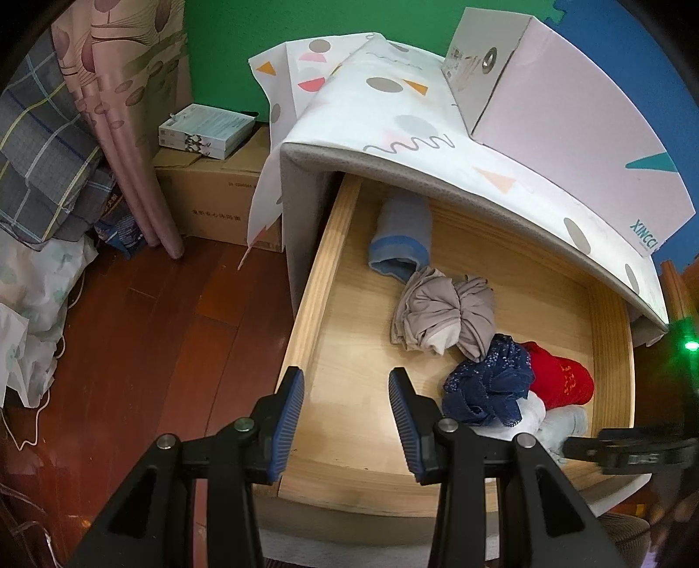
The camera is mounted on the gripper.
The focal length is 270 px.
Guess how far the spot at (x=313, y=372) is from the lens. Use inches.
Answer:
8.1 in
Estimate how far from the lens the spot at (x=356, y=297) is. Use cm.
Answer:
23.7 cm
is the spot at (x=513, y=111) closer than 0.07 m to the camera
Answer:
No
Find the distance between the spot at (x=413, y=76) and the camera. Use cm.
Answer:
18.9 cm
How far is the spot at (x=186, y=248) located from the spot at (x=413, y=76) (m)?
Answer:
0.599 m
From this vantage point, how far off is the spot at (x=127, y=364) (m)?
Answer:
0.446 m
